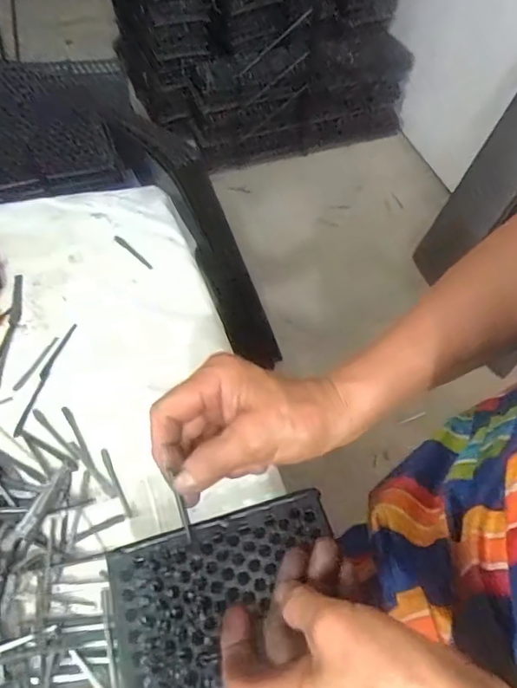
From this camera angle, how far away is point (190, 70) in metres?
1.55

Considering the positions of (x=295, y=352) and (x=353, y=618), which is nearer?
(x=353, y=618)

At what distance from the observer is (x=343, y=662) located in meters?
0.24

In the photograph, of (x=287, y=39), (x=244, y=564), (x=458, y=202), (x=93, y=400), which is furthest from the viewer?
(x=287, y=39)

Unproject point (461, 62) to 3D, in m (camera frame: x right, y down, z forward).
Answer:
(0.614, -0.853, 1.603)

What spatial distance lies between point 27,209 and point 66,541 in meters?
0.42

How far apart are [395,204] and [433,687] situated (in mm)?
1457

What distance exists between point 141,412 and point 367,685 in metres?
0.31

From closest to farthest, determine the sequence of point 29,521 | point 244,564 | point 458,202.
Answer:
point 244,564
point 29,521
point 458,202

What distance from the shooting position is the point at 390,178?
5.207 ft

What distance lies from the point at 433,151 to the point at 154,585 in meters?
1.61

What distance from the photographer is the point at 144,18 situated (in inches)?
57.57

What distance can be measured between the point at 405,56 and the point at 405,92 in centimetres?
9.9

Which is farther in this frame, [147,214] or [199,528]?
[147,214]

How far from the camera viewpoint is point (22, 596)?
0.39m

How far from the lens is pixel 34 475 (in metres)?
0.45

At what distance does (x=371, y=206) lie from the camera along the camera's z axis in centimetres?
153.4

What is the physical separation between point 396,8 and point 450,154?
0.45m

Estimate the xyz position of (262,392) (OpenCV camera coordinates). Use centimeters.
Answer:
(0.2, 2.7, 30.1)

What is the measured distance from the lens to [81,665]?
36.7 cm

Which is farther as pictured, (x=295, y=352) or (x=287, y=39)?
(x=287, y=39)

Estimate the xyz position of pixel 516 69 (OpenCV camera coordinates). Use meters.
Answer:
(0.536, -0.571, 1.099)

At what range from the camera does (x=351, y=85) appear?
1.59 meters
